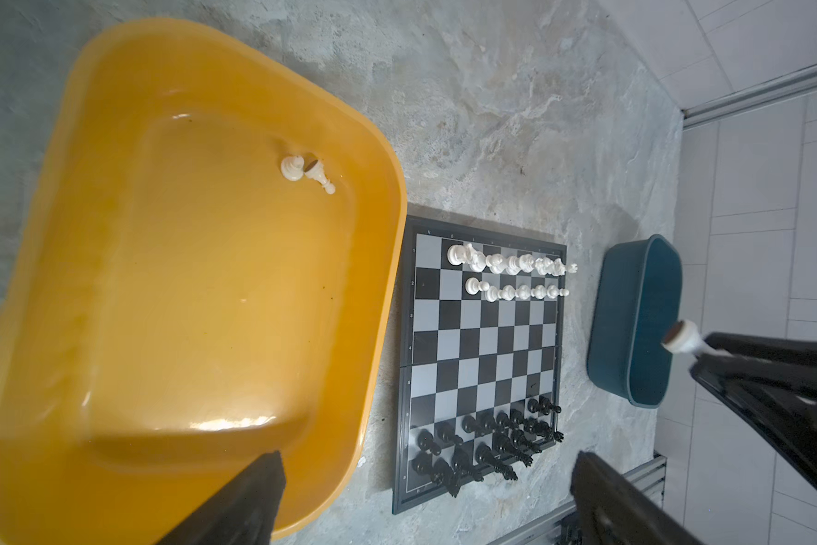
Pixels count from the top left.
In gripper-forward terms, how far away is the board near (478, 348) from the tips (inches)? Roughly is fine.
about 8 in
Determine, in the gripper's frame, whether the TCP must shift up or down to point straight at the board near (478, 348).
down
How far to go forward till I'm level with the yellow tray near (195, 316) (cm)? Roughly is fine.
about 12 cm
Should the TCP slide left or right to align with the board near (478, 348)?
right
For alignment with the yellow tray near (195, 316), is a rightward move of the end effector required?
no
